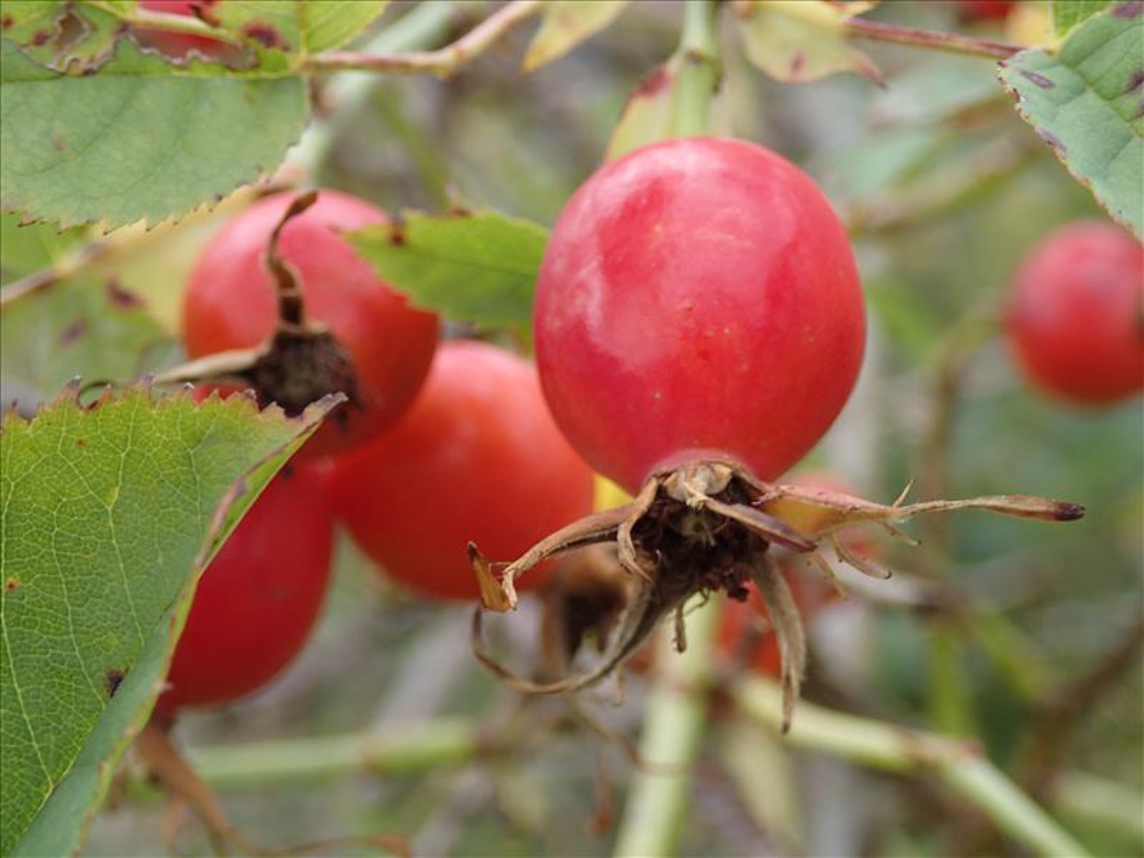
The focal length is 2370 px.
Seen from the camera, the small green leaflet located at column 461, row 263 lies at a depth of 12.5 cm.
